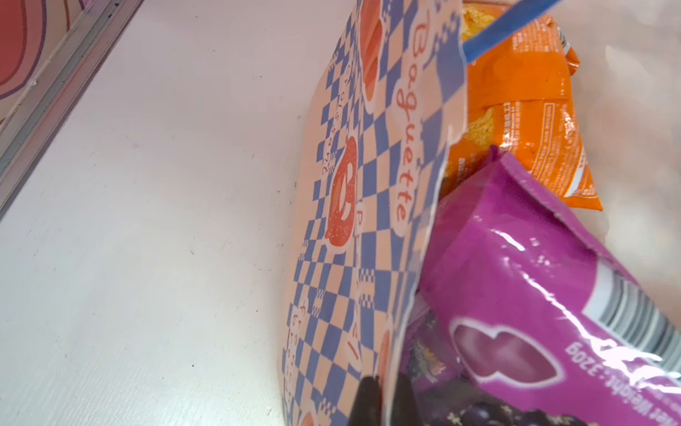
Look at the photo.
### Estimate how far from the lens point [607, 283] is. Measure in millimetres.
116 millimetres.

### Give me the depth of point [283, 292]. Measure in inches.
12.8 inches.

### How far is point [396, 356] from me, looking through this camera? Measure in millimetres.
82 millimetres.

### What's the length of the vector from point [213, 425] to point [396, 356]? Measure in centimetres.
27.3 centimetres.

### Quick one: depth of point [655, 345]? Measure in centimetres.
11.6 centimetres.

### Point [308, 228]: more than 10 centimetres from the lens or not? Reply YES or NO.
YES.

